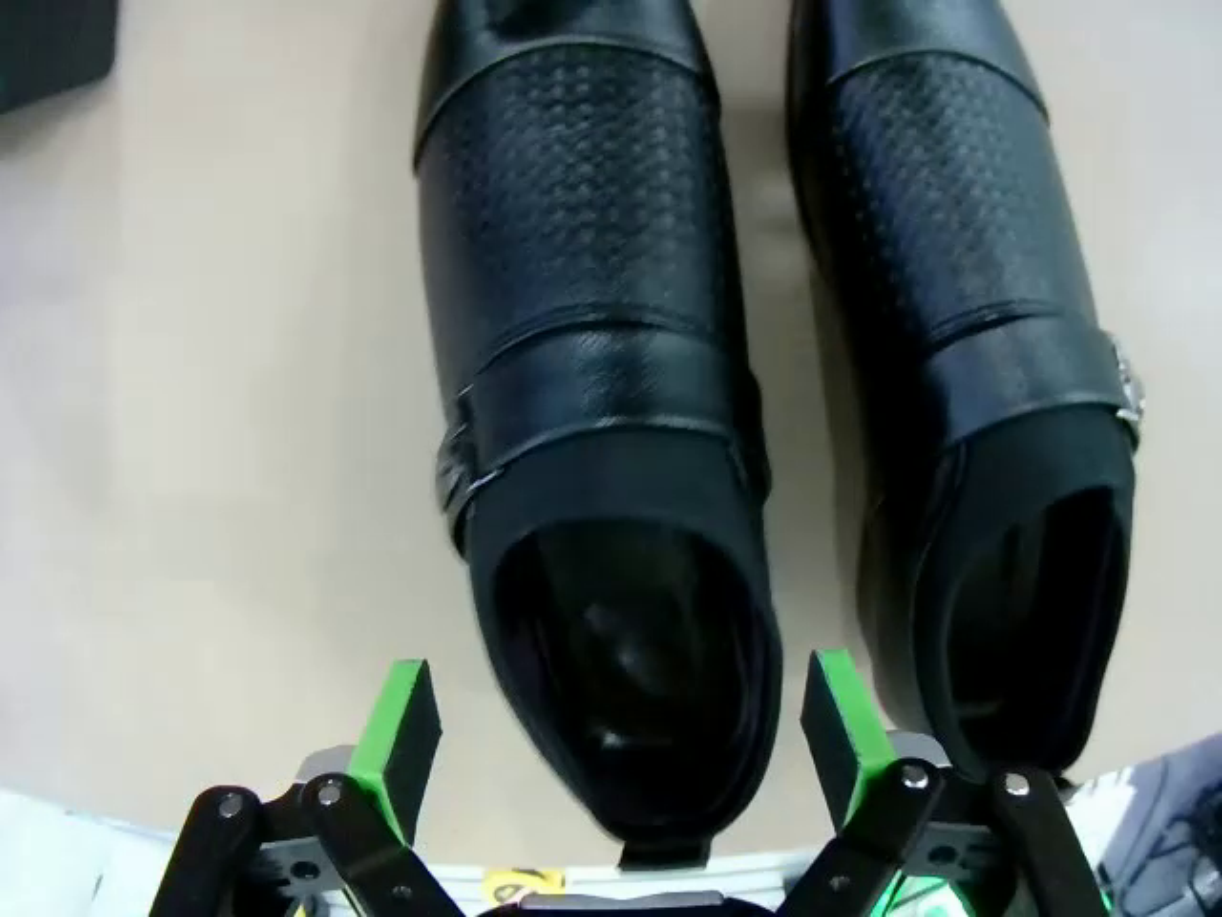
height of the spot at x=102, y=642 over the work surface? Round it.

0.00 m

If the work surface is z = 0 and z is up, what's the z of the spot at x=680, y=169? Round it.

0.05 m

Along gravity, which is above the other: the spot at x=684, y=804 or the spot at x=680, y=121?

the spot at x=684, y=804

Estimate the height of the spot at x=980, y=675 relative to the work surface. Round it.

0.07 m

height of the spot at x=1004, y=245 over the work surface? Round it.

0.07 m

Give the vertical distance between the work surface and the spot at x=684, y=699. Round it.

0.09 m

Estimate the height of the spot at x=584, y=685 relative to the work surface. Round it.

0.09 m

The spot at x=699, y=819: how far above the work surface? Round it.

0.09 m

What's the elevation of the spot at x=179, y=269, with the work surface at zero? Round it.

0.00 m

